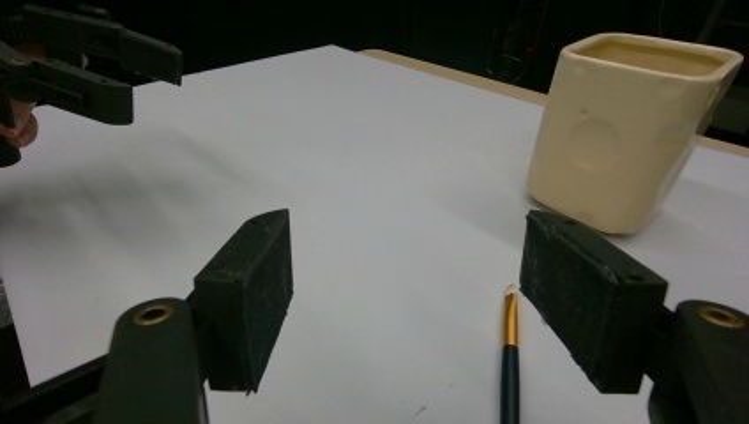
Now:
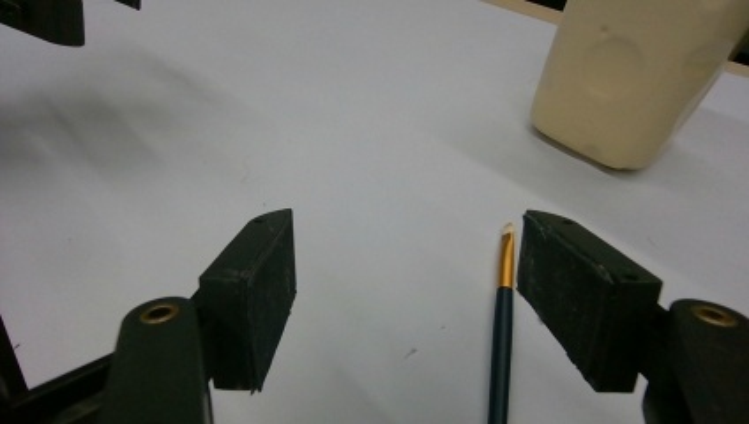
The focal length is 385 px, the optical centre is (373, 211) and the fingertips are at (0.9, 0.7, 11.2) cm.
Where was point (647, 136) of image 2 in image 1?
[633, 203]
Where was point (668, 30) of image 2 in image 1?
[638, 112]
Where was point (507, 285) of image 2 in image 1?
[512, 343]
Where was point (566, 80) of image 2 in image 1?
[555, 154]
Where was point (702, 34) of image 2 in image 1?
[667, 116]
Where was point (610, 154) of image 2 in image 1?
[603, 220]
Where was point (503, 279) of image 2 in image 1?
[508, 337]
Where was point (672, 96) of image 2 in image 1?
[649, 167]
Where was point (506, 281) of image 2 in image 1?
[511, 340]
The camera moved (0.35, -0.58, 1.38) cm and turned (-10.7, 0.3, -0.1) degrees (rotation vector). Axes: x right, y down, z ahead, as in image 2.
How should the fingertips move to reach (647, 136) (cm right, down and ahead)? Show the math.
In image 1: (633, 203)
Lens distortion: small
Without the rotation = (633, 203) rotated by (10.7, -0.3, 0.1) degrees = (636, 131)
Shift in x = 636 - 647 = -11 px
Pixels from centre = 636 - 373 = 263 px
Depth = (focal length * move right - pixels from centre * move ahead) / shift = (385 * 0.35 - 263 * 1.38) / (-11) = (134.75 - 362.94) / (-11) = -228.19 / (-11) = 20.7 cm
Right of the camera ≈ 14.9 cm
Down from the camera ≈ -4.1 cm
From the fingertips = (right, down, depth) - fingertips = (14.9, -4.1, 20.7) - (0.9, 0.7, 11.2) = (14.0, -4.8, 9.5) cm
Between the fingers? no
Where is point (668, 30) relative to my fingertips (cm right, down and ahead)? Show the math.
In image 1: (638, 112)
Lens distortion: small
Without the rotation = (638, 112) rotated by (10.7, -0.3, 0.1) degrees = (654, 32)
Shift in x = 654 - 668 = -14 px
Pixels from centre = 654 - 373 = 281 px
Depth = (focal length * move right - pixels from centre * move ahead) / shift = (385 * 0.35 - 281 * 1.38) / (-14) = (134.75 - 387.78) / (-14) = -253.03 / (-14) = 18.1 cm
Right of the camera ≈ 14.0 cm
Down from the camera ≈ -8.6 cm
From the fingertips = (right, down, depth) - fingertips = (14.0, -8.6, 18.1) - (0.9, 0.7, 11.2) = (13.1, -9.3, 6.9) cm
Between the fingers? no
